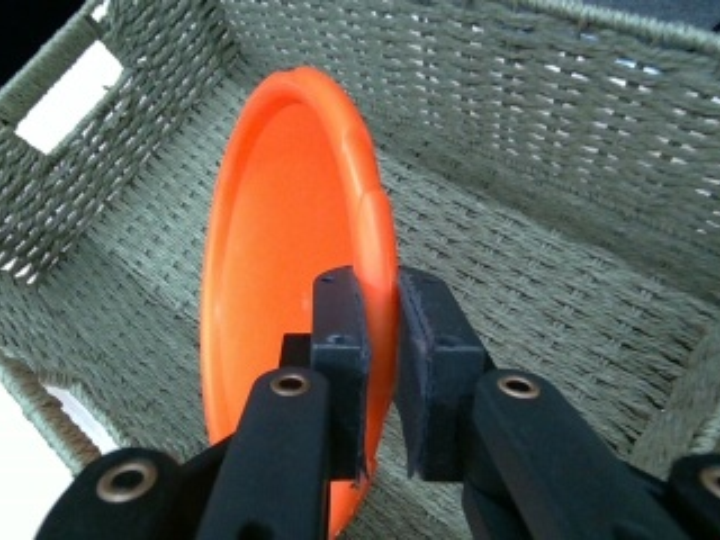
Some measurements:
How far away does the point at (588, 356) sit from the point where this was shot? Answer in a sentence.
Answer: The camera is separated from the point at (588, 356) by 10.2 inches.
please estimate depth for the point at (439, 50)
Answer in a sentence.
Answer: The range from the camera to the point at (439, 50) is 10.3 inches.
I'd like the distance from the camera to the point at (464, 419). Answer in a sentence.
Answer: Measured from the camera, the point at (464, 419) is 3.0 inches away.
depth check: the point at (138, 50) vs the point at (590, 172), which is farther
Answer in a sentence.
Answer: Of the point at (138, 50) and the point at (590, 172), the one with the larger depth is the point at (138, 50).
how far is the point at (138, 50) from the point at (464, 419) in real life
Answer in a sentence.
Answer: The direct distance between the point at (464, 419) and the point at (138, 50) works out to 13.7 inches.
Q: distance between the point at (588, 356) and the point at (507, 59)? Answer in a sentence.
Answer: The distance from the point at (588, 356) to the point at (507, 59) is 6.1 inches.
